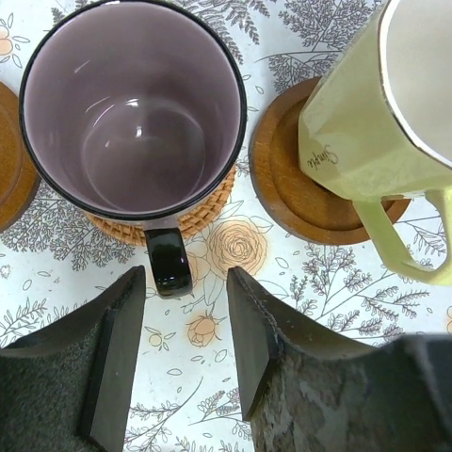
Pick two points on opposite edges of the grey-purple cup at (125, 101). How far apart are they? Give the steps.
True size ≈ 8.5 cm
Edges: (53, 29), (213, 189)
Apparent size = √((213 − 53)² + (189 − 29)²) = 226 px
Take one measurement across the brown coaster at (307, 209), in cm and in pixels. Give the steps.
True size ≈ 9.5 cm
Edges: (276, 100), (321, 243)
Apparent size = √((321 − 276)² + (243 − 100)²) = 150 px
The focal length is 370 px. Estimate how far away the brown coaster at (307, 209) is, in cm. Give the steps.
Depth = focal length × true size / apparent size = 370 × 9.5 / 150 = 23.4 cm
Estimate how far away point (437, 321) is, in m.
0.243
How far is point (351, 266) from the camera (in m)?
0.241
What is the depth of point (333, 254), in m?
0.240
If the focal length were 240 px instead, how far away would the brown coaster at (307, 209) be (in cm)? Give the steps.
Depth = focal length × true size / apparent size = 240 × 9.5 / 150 = 15.2 cm
